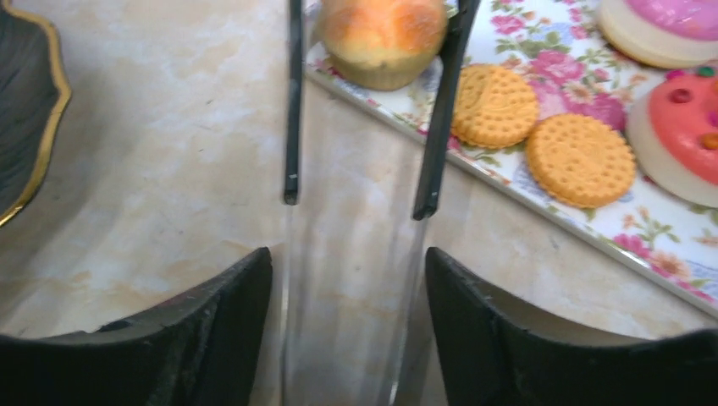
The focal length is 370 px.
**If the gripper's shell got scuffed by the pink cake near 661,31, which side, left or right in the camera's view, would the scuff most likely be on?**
right

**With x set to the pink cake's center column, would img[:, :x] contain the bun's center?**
yes

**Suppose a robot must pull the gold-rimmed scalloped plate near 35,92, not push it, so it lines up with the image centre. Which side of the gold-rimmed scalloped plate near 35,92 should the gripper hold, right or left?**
right

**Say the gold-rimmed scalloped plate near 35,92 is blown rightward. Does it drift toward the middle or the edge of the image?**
the middle

